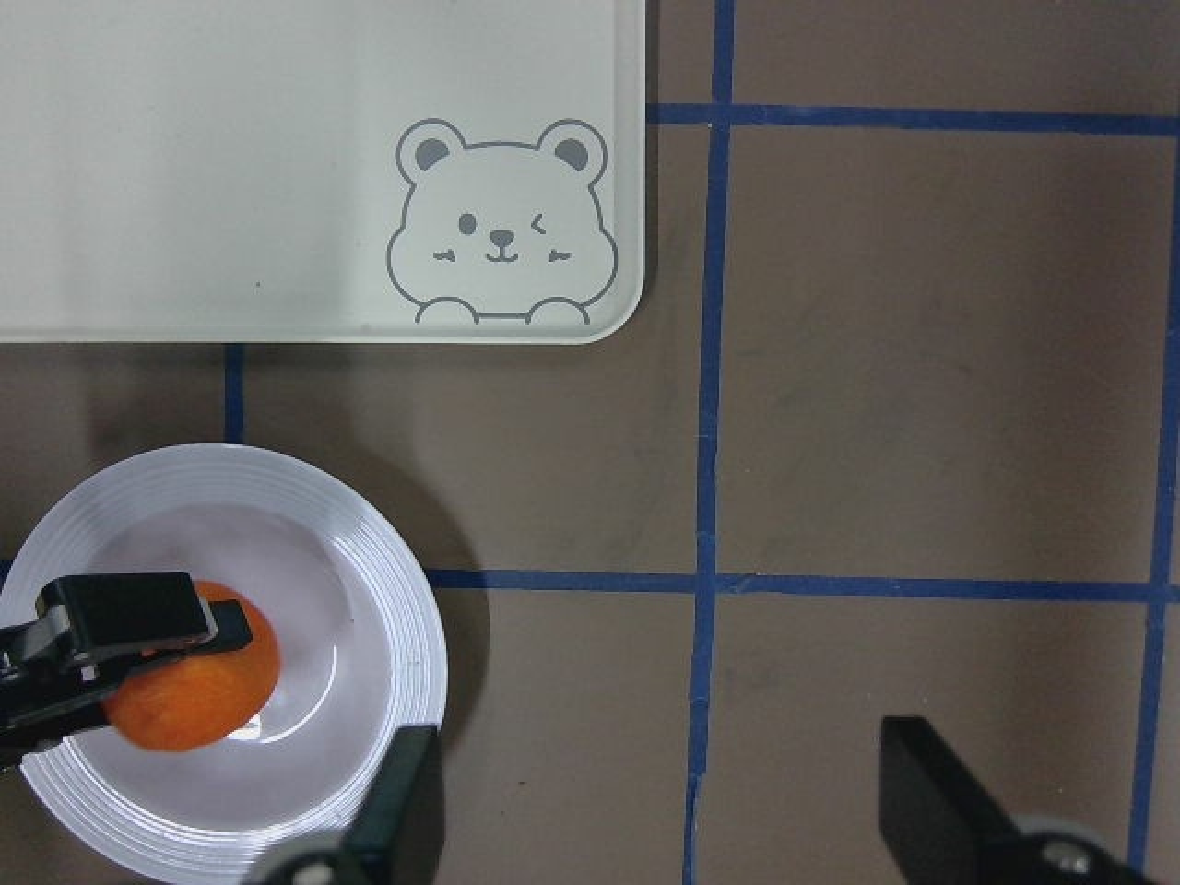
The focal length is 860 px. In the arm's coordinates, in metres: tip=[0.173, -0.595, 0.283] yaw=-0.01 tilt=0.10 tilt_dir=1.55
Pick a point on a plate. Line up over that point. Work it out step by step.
Plate: pixel (244, 517)
Where the gripper would land: (619, 550)
Offset right in the image ≈ -0.184 m
Offset up in the image ≈ 0.024 m
Image right, in the arm's axes = (cos(yaw), sin(yaw)) = (cos(-0.01), sin(-0.01)) = (1.000, -0.010)
Image up, in the arm's axes = (-sin(yaw), cos(yaw)) = (0.010, 1.000)
Move = offset right · image right + offset up · image up = -0.184 · (1.000, -0.010) + 0.024 · (0.010, 1.000) = (-0.184, 0.026) m
Goal = tip + move = (0.173, -0.595) + (-0.184, 0.026) = (-0.011, -0.569) m
Distance to move = √((-0.184)² + 0.026²) = 0.186 m
Lined up before moving (within 0.02 m)? 0.186 ≥ 0.02, so no
